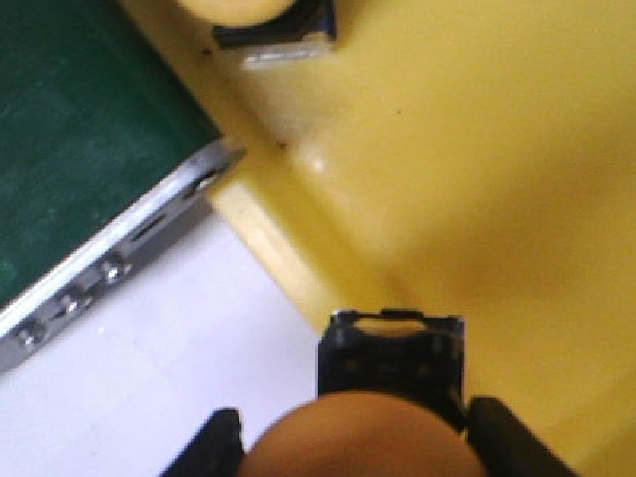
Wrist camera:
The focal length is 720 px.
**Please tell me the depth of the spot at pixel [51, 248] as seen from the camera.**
About 188 millimetres.

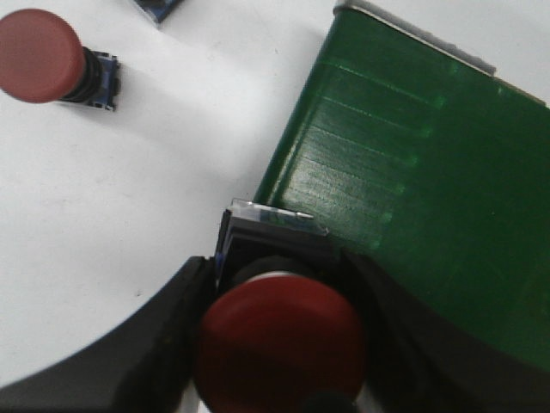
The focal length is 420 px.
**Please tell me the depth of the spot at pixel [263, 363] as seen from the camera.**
About 90 millimetres.

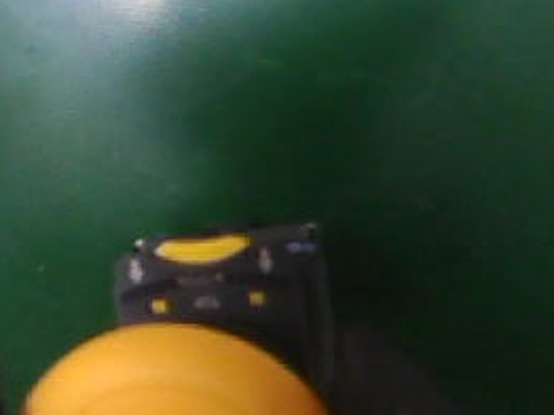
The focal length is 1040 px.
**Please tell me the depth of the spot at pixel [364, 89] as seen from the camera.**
About 193 millimetres.

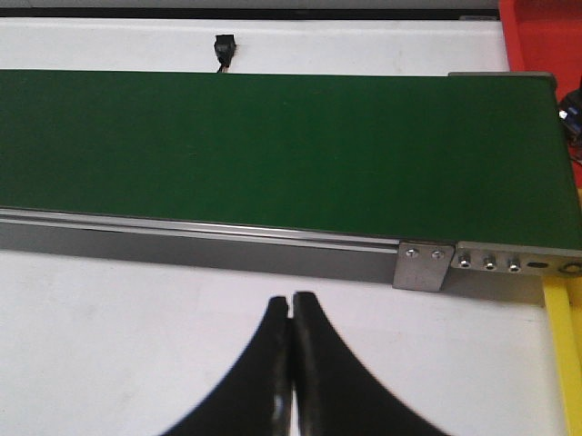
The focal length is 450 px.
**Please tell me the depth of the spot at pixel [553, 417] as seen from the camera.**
About 279 millimetres.

